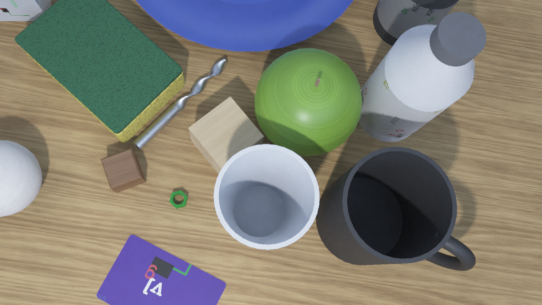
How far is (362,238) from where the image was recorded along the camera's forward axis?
412mm

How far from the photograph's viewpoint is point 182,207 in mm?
409

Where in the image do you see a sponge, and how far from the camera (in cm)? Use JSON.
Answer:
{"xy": [103, 63], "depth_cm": 39.6}

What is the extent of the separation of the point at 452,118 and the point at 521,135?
0.06 metres

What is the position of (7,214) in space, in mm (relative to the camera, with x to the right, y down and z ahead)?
(-192, 45, 369)

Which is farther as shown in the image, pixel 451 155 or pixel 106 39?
pixel 451 155

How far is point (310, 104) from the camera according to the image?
0.36 metres

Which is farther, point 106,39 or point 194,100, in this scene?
point 194,100

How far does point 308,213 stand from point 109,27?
0.716ft

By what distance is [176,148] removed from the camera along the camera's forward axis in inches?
16.56

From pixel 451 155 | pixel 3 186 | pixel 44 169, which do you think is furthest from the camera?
pixel 451 155

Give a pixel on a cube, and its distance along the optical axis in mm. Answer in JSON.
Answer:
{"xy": [123, 170], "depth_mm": 388}

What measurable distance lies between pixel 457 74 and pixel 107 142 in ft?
0.90

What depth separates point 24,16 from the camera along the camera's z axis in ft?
1.40

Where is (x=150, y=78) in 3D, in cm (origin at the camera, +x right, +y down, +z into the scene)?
(-9.4, -5.8, 39.6)

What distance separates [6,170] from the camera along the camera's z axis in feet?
1.16

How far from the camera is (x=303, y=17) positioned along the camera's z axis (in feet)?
1.46

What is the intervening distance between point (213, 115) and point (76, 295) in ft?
0.57

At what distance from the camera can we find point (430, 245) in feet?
1.08
